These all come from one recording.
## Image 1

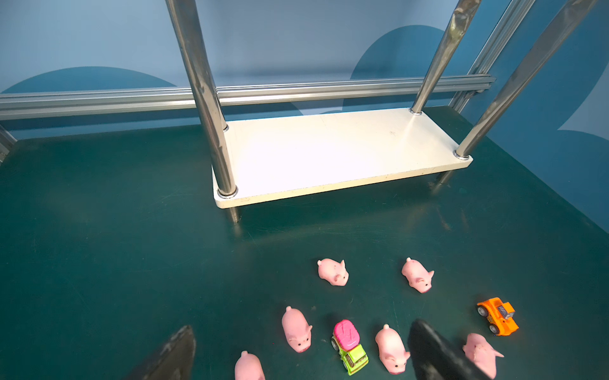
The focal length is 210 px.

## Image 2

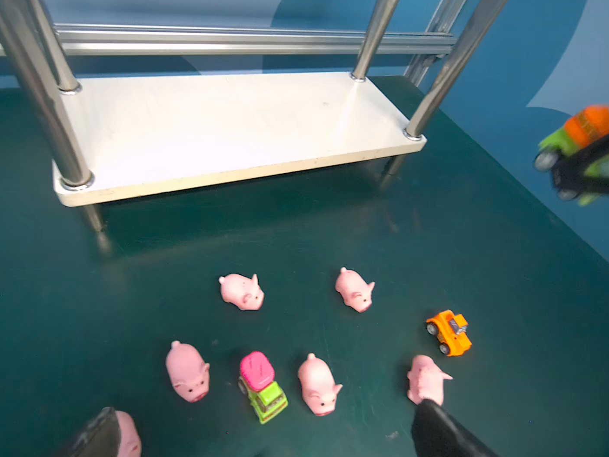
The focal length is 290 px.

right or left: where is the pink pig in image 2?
Left
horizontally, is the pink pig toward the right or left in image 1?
Right
